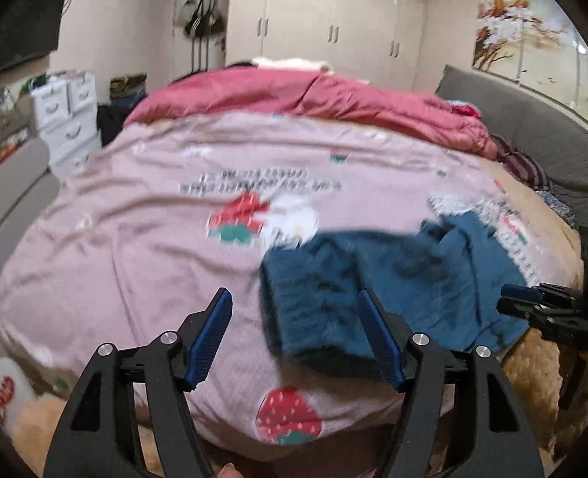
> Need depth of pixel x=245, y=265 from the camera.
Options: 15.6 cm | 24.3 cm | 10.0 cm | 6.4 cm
24.3 cm
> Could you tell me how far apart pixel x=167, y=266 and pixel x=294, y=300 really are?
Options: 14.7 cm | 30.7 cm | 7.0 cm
14.7 cm
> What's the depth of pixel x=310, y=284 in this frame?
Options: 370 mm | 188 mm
188 mm
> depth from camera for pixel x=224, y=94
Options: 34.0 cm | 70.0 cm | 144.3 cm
70.0 cm
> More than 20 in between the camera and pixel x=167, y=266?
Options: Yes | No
No
